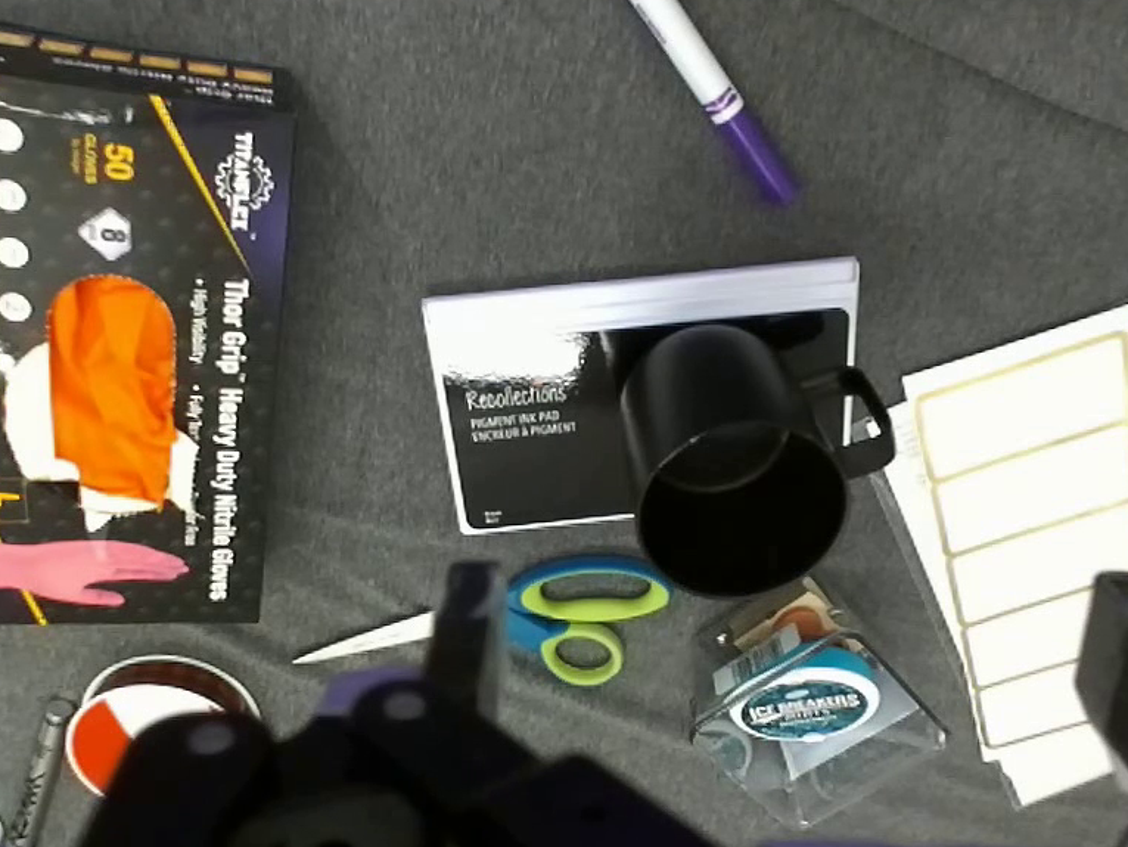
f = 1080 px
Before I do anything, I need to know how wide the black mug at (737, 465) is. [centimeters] roughly 10.2 cm
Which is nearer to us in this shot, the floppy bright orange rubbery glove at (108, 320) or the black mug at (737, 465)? The floppy bright orange rubbery glove is nearer the lens.
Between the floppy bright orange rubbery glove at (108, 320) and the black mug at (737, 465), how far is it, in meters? 0.265 m or so.
